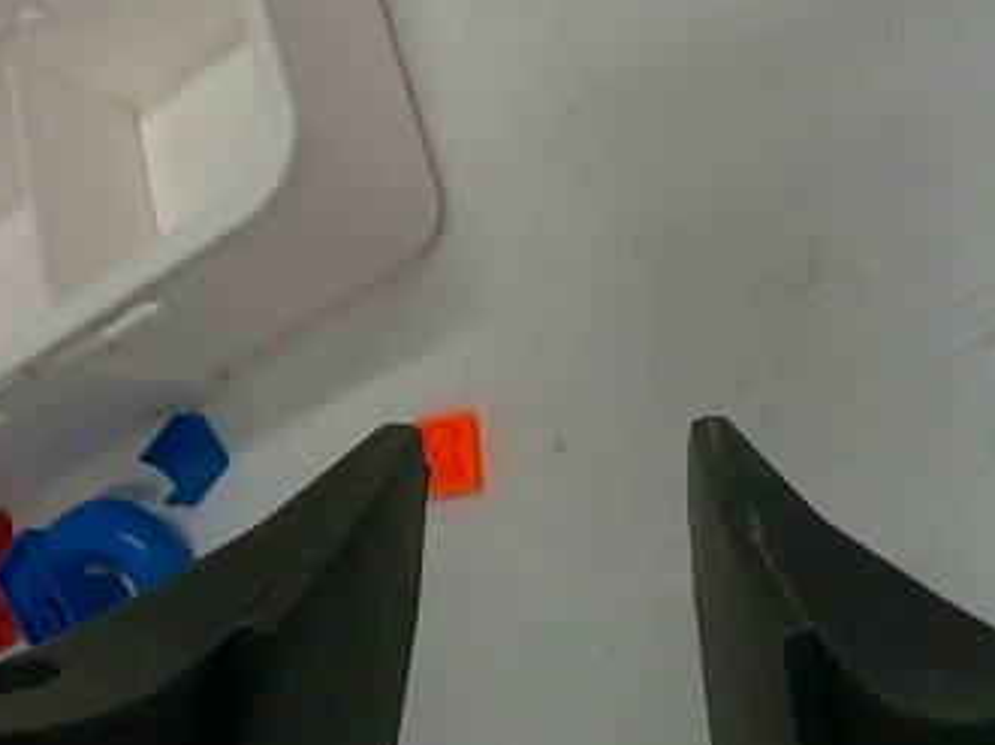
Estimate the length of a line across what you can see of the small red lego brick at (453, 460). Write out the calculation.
Physical size: about 1.7 cm
Edge pixels: (446, 414), (459, 495)
Size in pixels = sqrt((459 - 446)^2 + (495 - 414)^2) = 82 px
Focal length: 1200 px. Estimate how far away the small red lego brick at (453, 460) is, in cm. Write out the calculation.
Distance from the camera = focal length * physical size / size in pixels = 1200 * 1.7 / 82 = 24.9 cm
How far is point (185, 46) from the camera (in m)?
0.299
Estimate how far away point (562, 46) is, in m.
0.258
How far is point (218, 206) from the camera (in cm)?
21.1
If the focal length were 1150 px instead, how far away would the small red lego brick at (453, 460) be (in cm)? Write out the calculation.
Distance from the camera = focal length * physical size / size in pixels = 1150 * 1.7 / 82 = 23.8 cm
